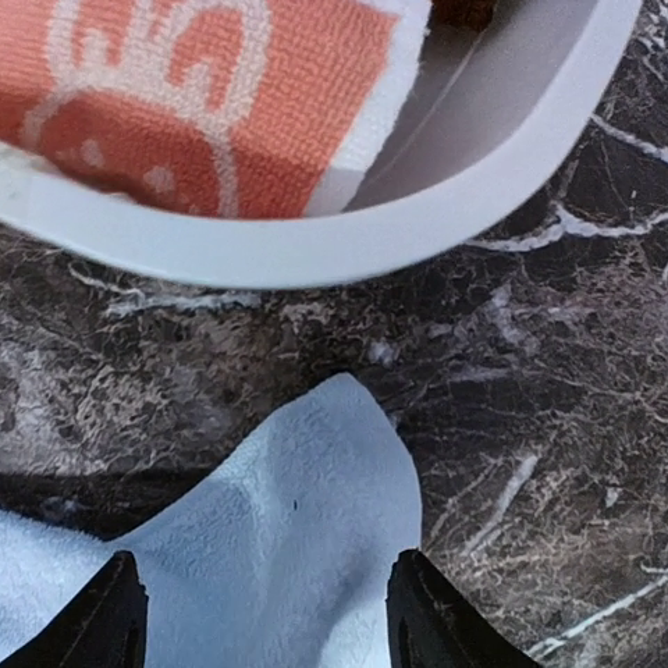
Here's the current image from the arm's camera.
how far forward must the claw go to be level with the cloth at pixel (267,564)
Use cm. Roughly 2.4cm ahead of the tips.
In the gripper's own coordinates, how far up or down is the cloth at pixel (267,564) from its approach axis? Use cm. Shift 2.7cm down.
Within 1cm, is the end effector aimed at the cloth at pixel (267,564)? no
